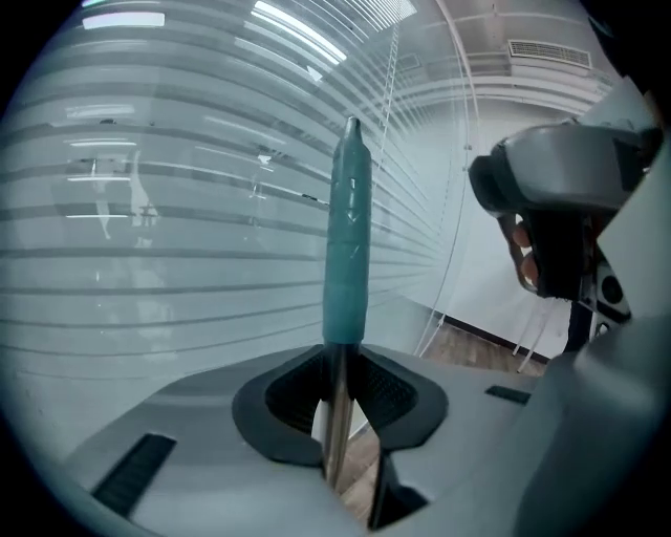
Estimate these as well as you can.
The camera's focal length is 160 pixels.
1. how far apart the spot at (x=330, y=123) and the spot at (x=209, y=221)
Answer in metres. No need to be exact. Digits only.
0.17
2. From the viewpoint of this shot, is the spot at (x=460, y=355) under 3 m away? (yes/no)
Yes
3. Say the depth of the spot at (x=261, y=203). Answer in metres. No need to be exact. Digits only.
0.13
